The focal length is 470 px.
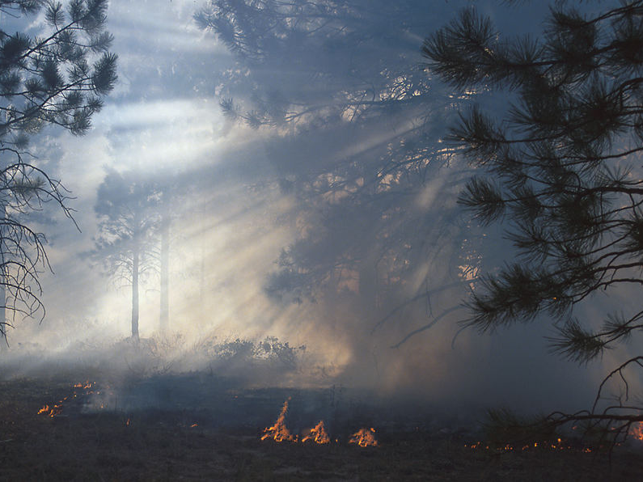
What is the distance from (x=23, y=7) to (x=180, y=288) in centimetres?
2794

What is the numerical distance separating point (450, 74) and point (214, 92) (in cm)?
2485

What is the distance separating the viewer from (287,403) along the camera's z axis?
13524mm

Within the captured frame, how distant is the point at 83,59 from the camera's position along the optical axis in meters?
10.8

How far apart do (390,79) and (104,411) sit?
14.1 meters

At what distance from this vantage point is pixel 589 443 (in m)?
9.78

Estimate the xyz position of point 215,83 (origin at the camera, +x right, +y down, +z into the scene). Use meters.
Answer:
(-6.05, -8.97, 26.93)

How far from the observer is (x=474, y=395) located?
591 inches

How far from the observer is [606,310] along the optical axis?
652 inches

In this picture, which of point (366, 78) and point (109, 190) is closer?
point (366, 78)

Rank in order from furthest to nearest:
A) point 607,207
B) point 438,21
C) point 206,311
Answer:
point 206,311
point 438,21
point 607,207

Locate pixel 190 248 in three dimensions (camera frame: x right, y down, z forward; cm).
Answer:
(-954, 56, 3435)

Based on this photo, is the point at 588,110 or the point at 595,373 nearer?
the point at 588,110

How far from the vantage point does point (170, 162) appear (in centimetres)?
2580

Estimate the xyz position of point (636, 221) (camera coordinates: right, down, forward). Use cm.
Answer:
(259, -16, 387)

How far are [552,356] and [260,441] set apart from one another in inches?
421

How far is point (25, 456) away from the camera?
792cm

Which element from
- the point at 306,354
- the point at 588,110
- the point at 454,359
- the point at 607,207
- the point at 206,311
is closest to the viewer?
the point at 588,110

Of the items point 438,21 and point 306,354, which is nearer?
point 438,21

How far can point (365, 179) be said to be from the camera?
19624 millimetres

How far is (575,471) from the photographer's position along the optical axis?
7766mm

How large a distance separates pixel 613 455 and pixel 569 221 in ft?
23.7

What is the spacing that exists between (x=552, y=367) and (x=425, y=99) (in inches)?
387
